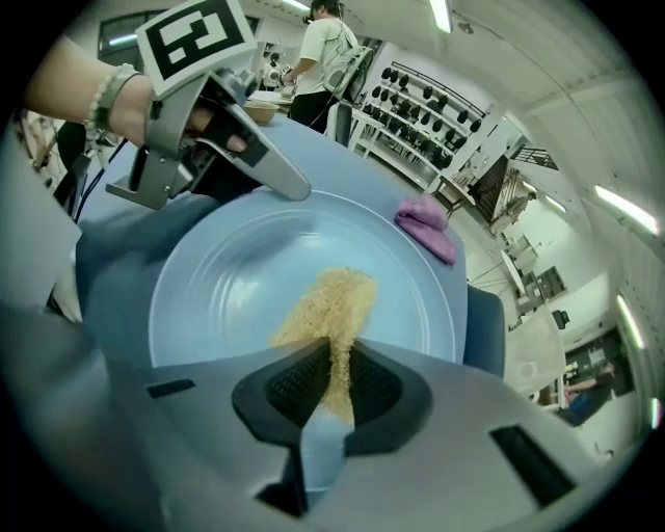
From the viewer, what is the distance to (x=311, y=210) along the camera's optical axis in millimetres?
165

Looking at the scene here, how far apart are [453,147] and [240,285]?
3.341 meters

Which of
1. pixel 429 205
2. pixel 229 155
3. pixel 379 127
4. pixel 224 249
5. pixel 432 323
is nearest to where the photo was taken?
pixel 229 155

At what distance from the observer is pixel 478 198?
10.117 ft

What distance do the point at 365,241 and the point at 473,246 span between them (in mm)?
3317

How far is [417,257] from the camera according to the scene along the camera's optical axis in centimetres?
17.1

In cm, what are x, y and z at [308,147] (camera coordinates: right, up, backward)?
(-7.2, 26.0, -31.0)

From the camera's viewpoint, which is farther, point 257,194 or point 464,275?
point 464,275

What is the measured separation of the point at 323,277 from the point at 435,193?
9.120ft

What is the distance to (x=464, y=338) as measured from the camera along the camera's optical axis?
17.5 cm

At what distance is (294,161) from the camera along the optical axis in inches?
10.03

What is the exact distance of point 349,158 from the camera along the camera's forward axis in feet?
1.155

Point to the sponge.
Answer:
(330, 310)

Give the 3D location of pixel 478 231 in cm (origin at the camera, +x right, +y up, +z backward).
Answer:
(331.5, 68.3, -294.6)

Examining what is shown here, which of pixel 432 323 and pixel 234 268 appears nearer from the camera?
pixel 234 268

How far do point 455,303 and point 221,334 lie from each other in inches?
11.51

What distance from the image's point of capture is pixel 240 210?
12.1 centimetres

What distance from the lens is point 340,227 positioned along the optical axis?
0.590 feet

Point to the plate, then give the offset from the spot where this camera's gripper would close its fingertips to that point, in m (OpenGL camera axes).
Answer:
[224, 281], offset (-0.086, 0.036, -0.003)
